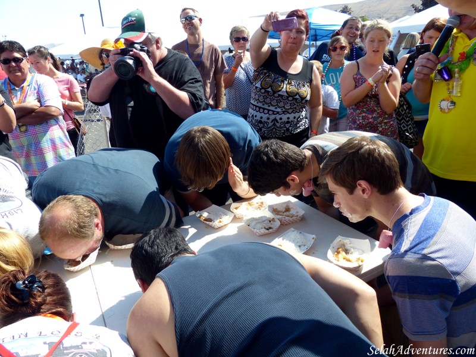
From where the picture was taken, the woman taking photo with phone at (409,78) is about 2.81 metres away.
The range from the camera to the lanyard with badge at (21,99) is 2.53 metres.
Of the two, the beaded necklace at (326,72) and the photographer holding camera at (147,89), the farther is the beaded necklace.
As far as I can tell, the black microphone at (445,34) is 1.97 metres from the camera.
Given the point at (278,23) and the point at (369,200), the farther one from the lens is the point at (278,23).
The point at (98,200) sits 1.78 metres from the camera.
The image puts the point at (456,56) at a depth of 1.97 metres.
